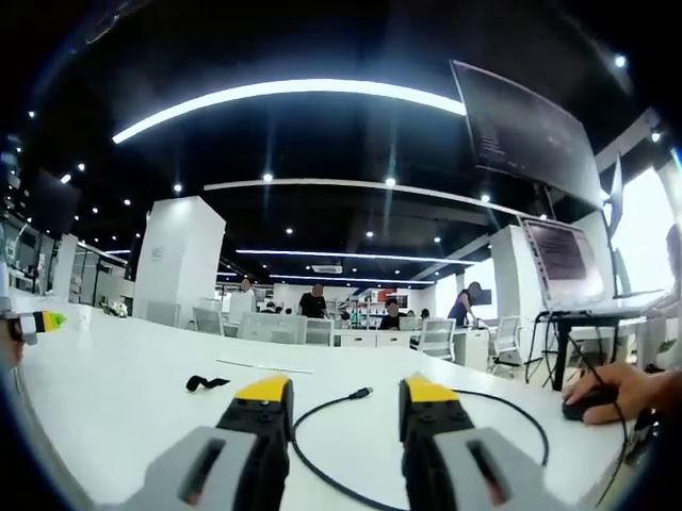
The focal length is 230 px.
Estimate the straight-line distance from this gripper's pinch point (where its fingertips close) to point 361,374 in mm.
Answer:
496

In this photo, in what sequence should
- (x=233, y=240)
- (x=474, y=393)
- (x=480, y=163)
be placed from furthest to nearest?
1. (x=233, y=240)
2. (x=480, y=163)
3. (x=474, y=393)

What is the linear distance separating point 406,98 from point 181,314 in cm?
356.1

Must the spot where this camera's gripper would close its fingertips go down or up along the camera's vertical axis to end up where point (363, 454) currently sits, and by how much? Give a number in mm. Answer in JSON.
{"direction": "down", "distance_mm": 142}

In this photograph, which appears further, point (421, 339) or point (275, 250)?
point (275, 250)

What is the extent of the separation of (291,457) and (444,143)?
2.997m

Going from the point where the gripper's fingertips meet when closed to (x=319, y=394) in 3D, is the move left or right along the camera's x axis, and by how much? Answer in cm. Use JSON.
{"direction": "left", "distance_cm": 6.0}

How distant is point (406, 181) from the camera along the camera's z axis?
306.9cm

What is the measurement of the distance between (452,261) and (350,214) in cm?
313.3

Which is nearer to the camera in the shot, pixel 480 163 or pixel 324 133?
pixel 480 163

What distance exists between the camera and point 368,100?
5.846ft

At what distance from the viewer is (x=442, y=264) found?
219.88 inches

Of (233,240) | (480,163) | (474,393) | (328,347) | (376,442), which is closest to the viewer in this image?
(376,442)

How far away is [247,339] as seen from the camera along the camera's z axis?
1.253 metres

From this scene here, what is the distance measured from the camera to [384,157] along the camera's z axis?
2.622 meters

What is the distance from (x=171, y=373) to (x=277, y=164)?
3.059 m

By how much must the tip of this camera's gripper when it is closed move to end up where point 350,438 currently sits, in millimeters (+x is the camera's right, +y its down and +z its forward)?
(-4, 150, 94)

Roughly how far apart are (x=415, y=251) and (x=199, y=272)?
189.66 inches

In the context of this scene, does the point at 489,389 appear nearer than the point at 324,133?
Yes

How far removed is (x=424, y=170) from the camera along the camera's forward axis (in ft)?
9.169

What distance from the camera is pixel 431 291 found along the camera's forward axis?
223.67 inches

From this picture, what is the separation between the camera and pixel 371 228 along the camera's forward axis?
4657 millimetres

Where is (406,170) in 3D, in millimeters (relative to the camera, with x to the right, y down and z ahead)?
(877, -1417, 2841)

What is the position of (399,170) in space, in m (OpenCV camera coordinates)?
(0.773, -1.417, 2.863)

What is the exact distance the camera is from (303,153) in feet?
8.602

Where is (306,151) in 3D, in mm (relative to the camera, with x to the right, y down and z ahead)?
(-488, -1555, 2582)

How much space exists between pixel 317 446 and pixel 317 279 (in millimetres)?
5397
